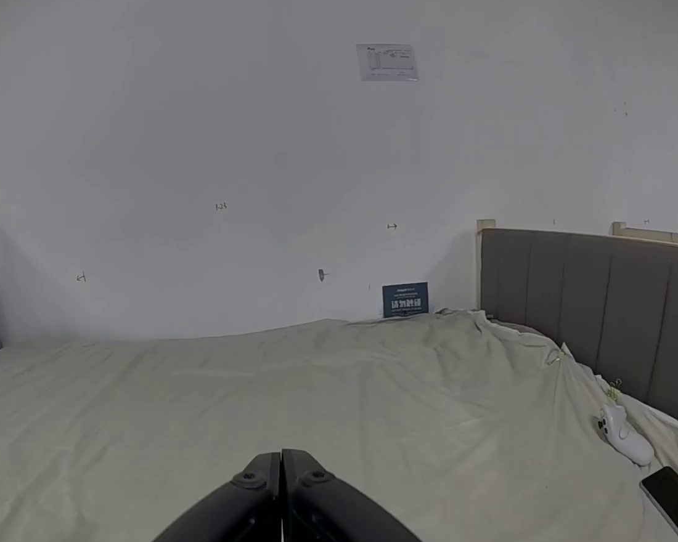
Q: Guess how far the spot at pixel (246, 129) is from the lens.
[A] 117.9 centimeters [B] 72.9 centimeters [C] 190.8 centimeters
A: A
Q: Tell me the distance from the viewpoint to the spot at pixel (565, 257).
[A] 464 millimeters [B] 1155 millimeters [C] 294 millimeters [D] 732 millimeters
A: D
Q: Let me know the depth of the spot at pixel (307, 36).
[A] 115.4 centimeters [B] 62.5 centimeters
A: A
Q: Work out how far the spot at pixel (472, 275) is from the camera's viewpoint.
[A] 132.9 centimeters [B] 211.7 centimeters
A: A
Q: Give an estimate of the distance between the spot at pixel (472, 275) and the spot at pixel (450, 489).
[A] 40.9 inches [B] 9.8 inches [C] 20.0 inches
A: A
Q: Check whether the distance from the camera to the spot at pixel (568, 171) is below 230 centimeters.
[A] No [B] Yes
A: B
